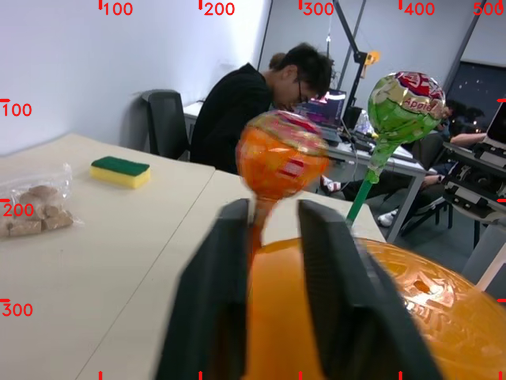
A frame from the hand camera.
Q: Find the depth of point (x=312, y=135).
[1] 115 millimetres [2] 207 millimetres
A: 1
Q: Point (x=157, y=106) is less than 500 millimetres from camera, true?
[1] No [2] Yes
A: 1
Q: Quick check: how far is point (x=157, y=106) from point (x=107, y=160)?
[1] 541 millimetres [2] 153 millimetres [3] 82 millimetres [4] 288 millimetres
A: 1
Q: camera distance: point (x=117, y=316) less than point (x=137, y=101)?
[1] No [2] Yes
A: 2
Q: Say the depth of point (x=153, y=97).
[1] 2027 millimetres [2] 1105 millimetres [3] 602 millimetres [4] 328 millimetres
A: 2
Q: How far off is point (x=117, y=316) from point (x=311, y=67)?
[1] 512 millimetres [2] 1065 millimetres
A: 2
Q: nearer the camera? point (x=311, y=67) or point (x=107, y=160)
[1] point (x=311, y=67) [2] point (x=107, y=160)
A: 2
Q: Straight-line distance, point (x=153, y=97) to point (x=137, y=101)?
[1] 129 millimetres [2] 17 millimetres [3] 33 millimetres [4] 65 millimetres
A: 4
